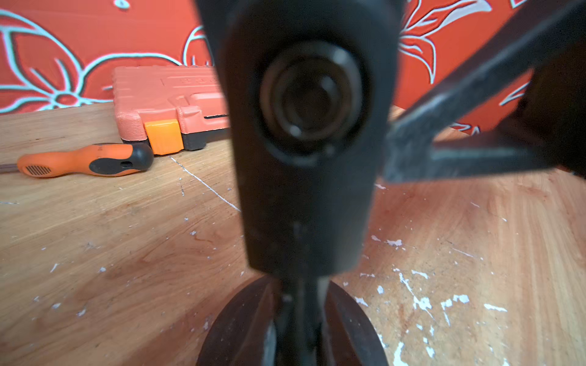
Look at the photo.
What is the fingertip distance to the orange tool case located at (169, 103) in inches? Approx. 10 in.
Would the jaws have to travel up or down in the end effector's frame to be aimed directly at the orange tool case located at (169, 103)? Up.
